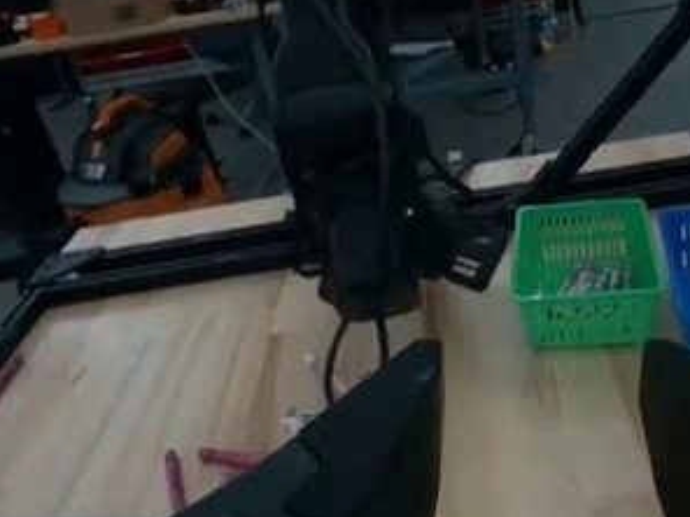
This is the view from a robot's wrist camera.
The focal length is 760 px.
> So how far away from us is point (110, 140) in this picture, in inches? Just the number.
91.0
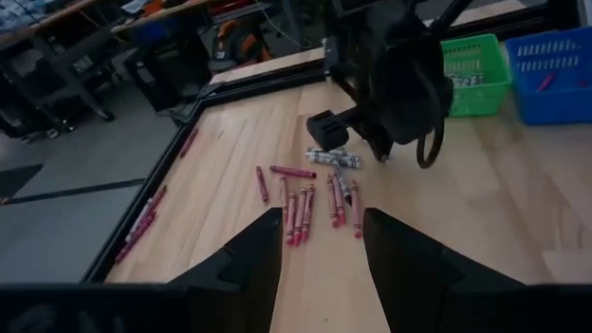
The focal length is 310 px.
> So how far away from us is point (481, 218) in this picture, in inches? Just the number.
12.7
